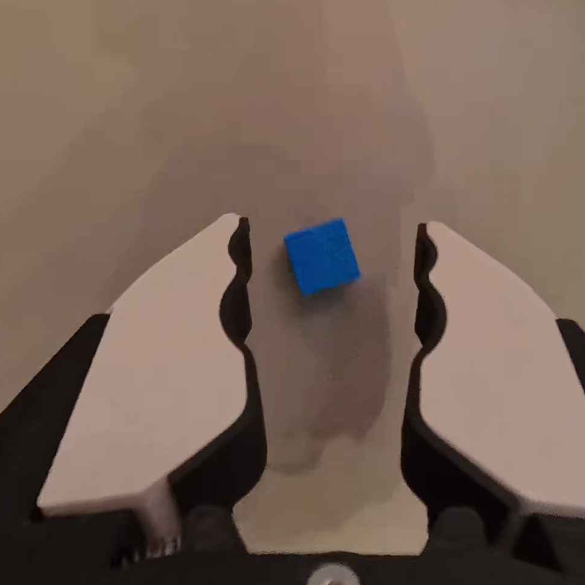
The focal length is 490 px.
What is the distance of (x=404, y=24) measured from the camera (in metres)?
0.17

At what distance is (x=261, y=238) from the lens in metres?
0.18

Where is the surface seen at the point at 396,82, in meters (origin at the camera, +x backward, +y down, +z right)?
(-0.168, -0.077, 0.039)

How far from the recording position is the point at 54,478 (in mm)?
70

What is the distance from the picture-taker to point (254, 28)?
0.559 ft

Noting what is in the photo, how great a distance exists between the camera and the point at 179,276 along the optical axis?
0.345ft

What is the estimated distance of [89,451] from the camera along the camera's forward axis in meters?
0.07

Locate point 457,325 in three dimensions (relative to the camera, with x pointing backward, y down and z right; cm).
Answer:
(-8.9, 0.5, 3.1)

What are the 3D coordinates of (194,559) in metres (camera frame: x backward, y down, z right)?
(-0.057, 0.028, -0.010)

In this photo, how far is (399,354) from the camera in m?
0.18

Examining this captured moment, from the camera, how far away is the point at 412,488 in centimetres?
8.0

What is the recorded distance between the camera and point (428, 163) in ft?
0.56
